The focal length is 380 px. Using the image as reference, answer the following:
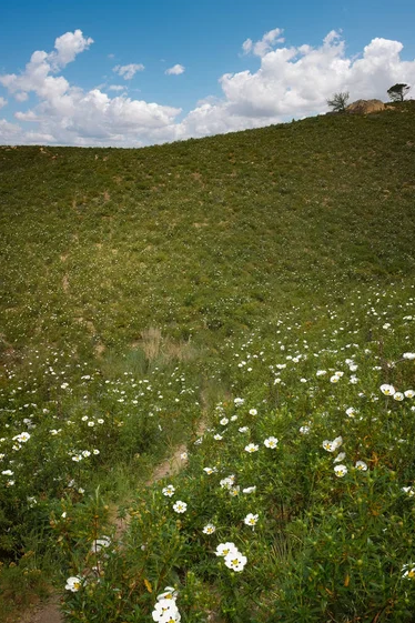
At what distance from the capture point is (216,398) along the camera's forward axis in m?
7.74

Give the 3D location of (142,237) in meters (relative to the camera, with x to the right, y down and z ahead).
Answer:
(-2.98, -3.41, 17.68)

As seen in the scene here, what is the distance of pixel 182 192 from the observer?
72.0 ft

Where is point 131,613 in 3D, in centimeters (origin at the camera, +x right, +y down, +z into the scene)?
(-51, 203, 256)

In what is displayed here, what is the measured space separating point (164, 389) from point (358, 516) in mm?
6079

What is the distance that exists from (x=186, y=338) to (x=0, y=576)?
8.12m

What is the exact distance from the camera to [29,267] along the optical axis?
1517cm

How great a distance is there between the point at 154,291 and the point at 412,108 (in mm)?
32507

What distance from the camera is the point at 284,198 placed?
21.6 metres

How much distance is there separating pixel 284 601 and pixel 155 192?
21.7 metres

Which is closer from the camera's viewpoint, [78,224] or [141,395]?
[141,395]

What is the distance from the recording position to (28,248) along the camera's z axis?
16.5 m

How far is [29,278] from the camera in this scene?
47.4 feet

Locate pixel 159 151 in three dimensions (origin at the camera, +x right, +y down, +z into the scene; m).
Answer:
(-3.49, -11.54, 27.90)

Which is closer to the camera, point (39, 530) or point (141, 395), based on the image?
point (39, 530)

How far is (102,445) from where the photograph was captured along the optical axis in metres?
5.91

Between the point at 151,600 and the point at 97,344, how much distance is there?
923 centimetres

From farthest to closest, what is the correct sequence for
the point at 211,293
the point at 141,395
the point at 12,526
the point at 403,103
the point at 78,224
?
the point at 403,103 > the point at 78,224 > the point at 211,293 > the point at 141,395 > the point at 12,526

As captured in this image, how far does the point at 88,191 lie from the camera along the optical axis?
2157cm

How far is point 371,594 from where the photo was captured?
2.18m

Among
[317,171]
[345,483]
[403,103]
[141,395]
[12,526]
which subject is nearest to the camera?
[345,483]

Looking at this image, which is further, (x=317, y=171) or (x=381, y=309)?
(x=317, y=171)

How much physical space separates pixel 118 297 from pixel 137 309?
120 cm
